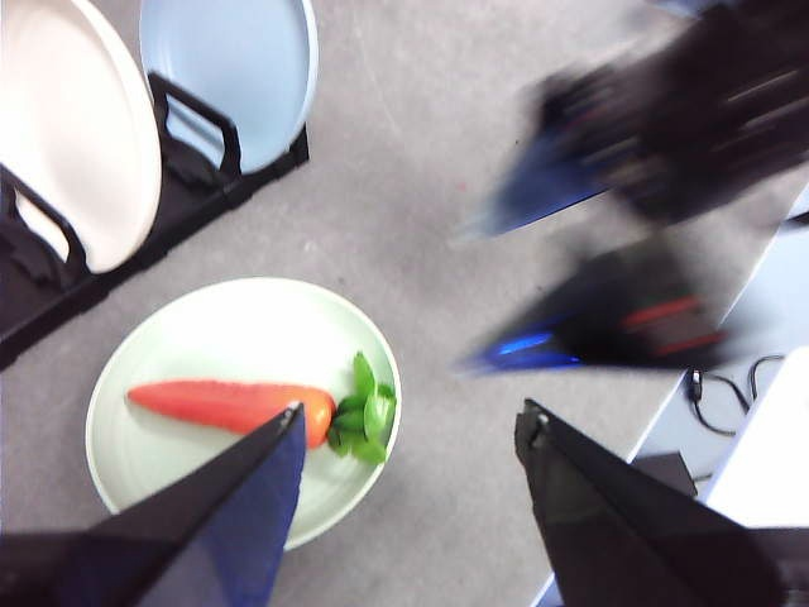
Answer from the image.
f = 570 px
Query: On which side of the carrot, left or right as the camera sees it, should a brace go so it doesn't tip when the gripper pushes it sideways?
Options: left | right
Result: left
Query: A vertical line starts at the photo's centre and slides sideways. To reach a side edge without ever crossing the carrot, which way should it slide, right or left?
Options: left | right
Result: right
